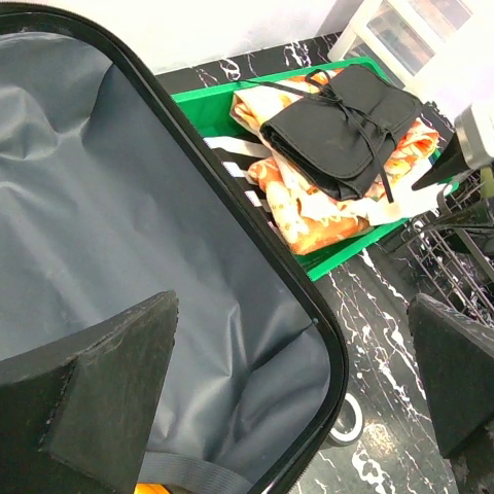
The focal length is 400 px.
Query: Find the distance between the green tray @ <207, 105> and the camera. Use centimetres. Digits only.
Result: 45.7
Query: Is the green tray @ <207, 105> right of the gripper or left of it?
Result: left
